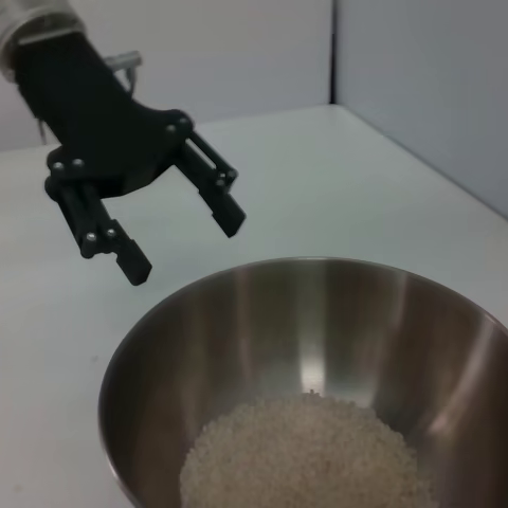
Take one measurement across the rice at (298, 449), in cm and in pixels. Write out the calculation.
True size ~ 13.2 cm
Opposite edges: (189, 449), (413, 449)
Size in the image = 413 - 189 = 224 px
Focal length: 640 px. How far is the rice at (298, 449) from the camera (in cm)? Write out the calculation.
Depth = focal length * true size / size in the image = 640 * 13.2 / 224 = 37.7 cm
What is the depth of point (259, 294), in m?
0.41
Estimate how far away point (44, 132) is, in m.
0.83
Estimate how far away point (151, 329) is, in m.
0.37
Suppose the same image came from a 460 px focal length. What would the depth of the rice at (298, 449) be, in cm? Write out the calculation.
Depth = focal length * true size / size in the image = 460 * 13.2 / 224 = 27.1 cm
